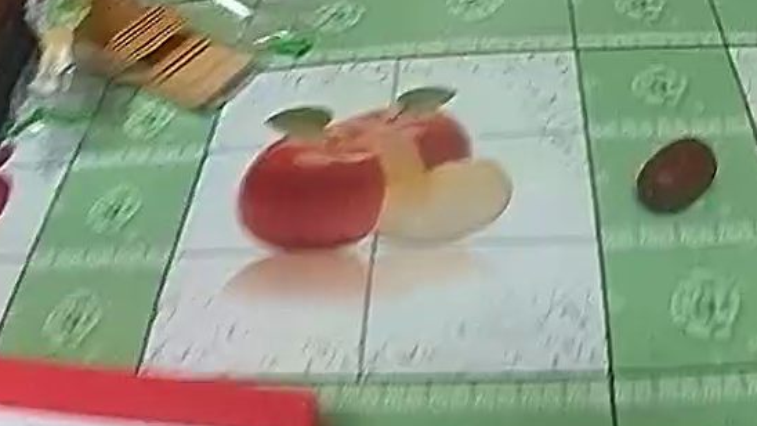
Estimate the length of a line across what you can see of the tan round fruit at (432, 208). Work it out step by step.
True size ≈ 4.4 cm
Opposite edges: (381, 232), (507, 176)
Size in the image = √((507 − 381)² + (232 − 176)²) = 138 px
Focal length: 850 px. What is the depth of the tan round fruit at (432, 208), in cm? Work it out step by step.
Depth = focal length × true size ÷ size in the image = 850 × 4.4 ÷ 138 = 27.1 cm
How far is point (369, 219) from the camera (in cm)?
26.8
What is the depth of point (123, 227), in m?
0.281
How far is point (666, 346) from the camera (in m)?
0.222
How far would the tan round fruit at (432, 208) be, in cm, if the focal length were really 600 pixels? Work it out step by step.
Depth = focal length × true size ÷ size in the image = 600 × 4.4 ÷ 138 = 19.1 cm
